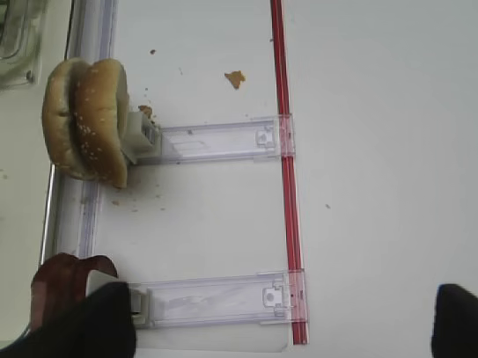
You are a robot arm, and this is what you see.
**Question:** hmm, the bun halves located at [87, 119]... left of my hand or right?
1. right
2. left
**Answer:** 2. left

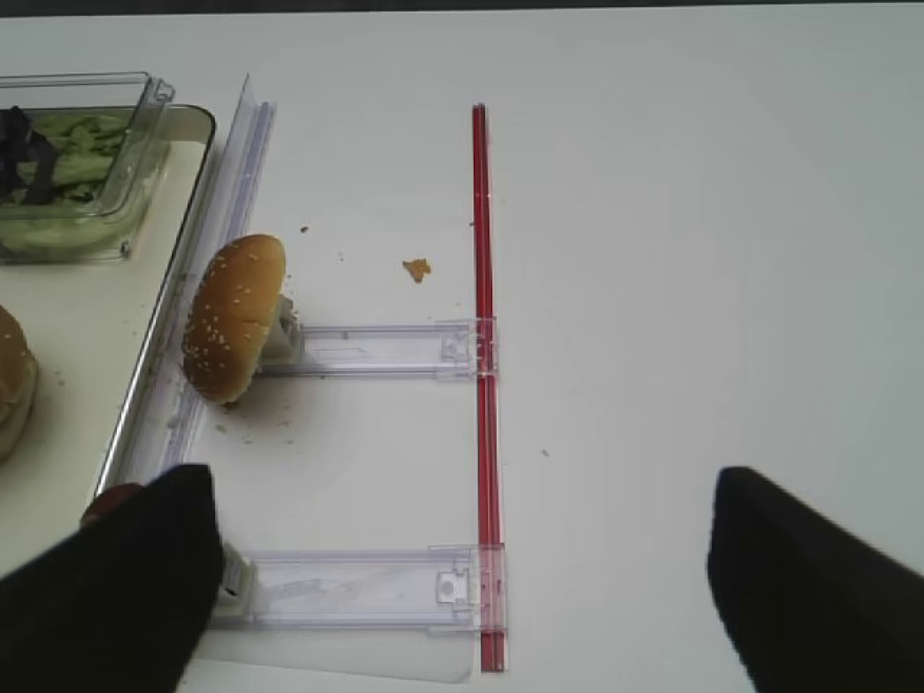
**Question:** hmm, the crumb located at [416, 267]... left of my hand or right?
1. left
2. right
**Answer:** 1. left

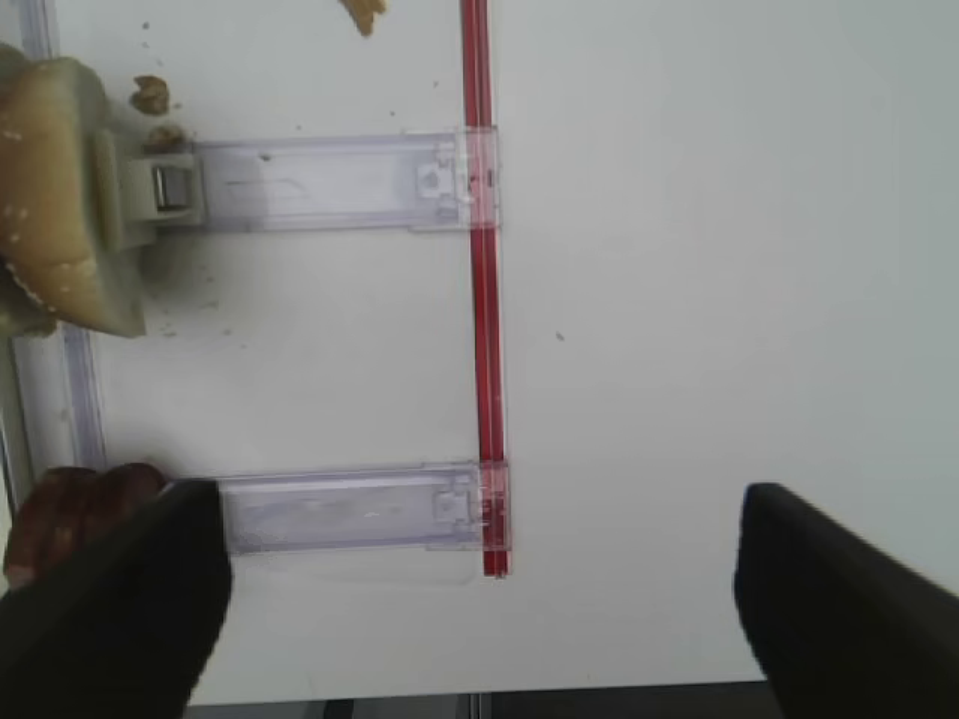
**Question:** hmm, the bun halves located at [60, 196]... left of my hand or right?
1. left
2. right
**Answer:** 1. left

